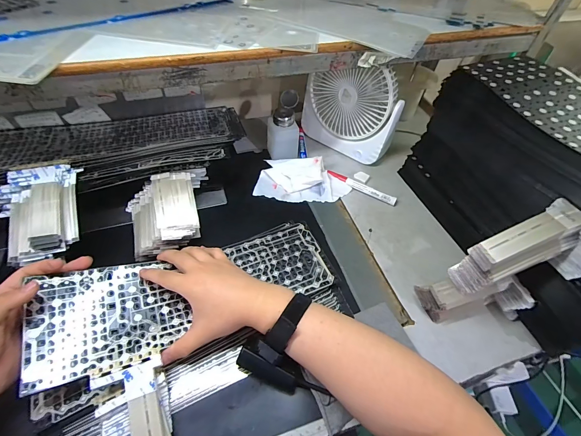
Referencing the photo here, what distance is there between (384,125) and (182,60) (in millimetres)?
359

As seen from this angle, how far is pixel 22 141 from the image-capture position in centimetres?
45.8

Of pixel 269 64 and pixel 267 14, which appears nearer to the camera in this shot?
pixel 269 64

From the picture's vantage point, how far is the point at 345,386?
293 millimetres

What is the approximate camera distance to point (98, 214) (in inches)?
17.21

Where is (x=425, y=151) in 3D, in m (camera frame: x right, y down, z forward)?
(0.252, -0.124, 0.541)

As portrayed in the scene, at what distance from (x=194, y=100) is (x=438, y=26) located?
423 millimetres

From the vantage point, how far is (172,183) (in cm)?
45.2

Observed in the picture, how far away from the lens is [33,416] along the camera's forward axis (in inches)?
11.58

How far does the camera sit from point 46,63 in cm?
29.8

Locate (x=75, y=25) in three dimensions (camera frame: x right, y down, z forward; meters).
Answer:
(-0.272, -0.244, 0.364)

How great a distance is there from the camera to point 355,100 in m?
0.537

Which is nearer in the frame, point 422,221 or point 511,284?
point 511,284

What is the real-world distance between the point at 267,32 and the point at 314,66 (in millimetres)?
75

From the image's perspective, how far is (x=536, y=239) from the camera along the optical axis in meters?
0.321

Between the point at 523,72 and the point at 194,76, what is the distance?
0.470 metres

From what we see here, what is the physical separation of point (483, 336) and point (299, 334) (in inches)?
10.81

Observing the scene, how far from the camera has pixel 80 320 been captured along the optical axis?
1.076 feet

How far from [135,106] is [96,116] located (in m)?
0.070

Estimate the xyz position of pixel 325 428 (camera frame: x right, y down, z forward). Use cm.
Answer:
(3.9, 23.4, 32.2)

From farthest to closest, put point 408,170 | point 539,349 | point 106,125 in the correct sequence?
point 408,170 → point 106,125 → point 539,349

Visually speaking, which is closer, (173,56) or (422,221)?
(173,56)

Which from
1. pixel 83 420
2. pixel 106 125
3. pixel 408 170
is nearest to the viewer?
pixel 83 420
